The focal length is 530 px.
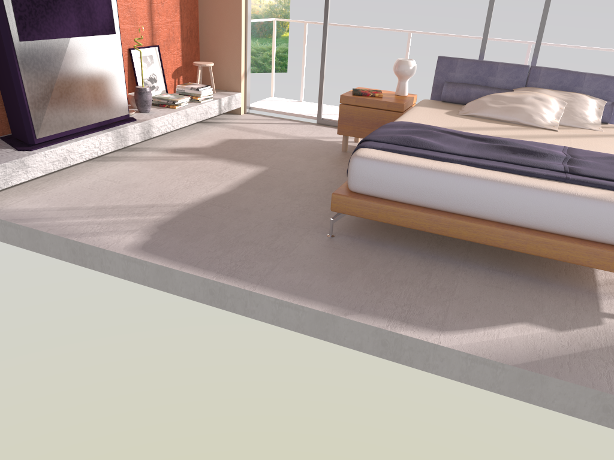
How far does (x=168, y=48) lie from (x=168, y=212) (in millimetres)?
2929

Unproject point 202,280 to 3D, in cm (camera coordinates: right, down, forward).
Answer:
(-58, 28, 297)

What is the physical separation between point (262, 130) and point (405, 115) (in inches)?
79.3

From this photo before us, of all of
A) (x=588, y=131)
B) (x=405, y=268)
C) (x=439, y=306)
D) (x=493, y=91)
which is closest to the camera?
(x=439, y=306)

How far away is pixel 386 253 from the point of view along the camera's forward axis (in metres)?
3.37

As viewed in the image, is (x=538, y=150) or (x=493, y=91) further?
(x=493, y=91)

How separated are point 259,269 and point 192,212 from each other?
94 centimetres

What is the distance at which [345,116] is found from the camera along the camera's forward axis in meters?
5.16

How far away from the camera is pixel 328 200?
13.5 ft

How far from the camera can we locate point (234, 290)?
291 centimetres

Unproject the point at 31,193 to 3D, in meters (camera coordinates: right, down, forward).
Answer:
(-2.03, -0.27, 3.91)

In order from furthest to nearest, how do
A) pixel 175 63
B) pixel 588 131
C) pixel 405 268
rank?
pixel 175 63 → pixel 588 131 → pixel 405 268

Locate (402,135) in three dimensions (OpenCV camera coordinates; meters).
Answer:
(0.67, -0.66, 3.71)

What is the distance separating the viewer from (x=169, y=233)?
3.44 metres

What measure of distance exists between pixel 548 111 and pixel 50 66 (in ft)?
13.0

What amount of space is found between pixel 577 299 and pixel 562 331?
396 mm

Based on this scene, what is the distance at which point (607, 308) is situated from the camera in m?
2.92

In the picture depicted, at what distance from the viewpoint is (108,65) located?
4513 mm

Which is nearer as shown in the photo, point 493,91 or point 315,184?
point 315,184

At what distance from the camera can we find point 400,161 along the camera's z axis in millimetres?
3254

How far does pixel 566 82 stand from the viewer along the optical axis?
474 centimetres

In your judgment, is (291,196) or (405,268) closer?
(405,268)

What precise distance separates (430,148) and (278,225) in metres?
1.13
